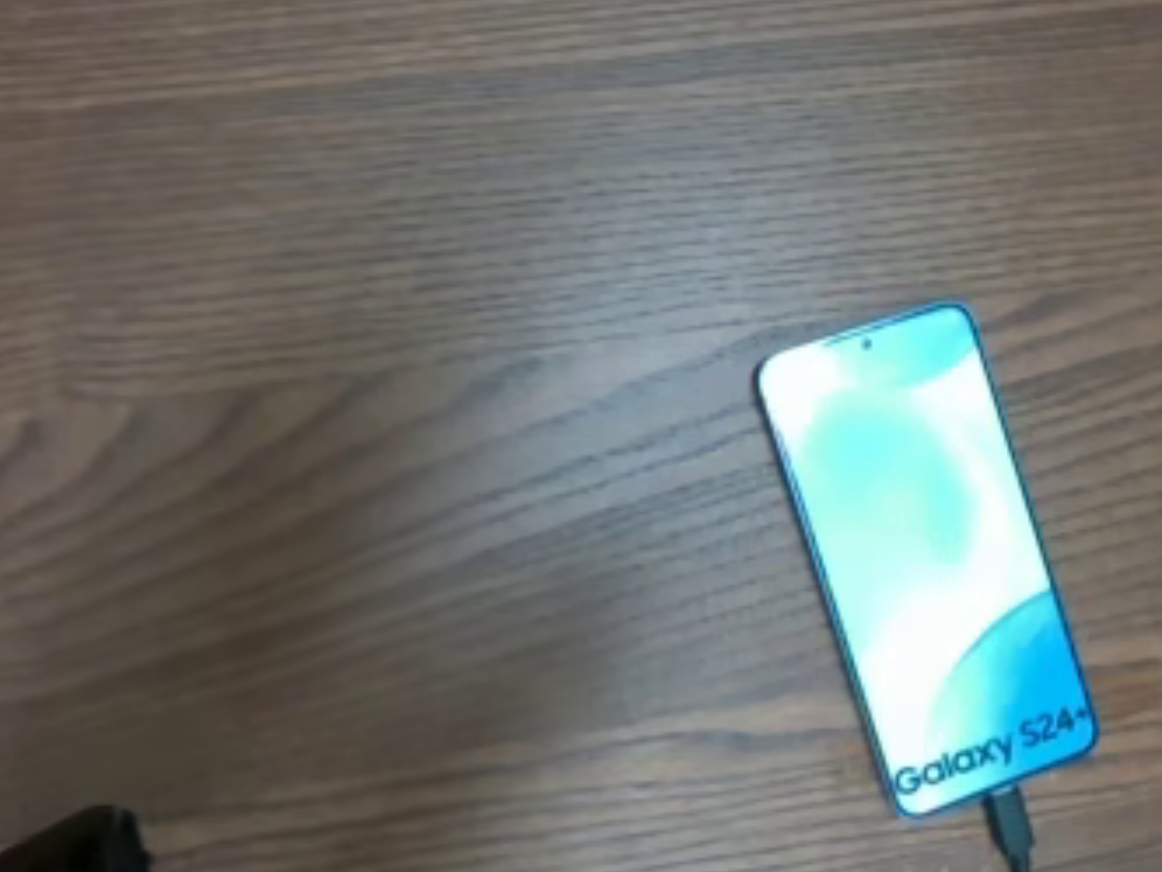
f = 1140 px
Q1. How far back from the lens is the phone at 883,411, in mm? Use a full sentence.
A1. In this image, the depth of the phone at 883,411 is roughly 369 millimetres.

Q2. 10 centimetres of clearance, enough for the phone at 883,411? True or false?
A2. true

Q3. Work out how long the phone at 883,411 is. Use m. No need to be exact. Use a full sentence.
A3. Based on the photo, the length of the phone at 883,411 is estimated at 0.16 metres.

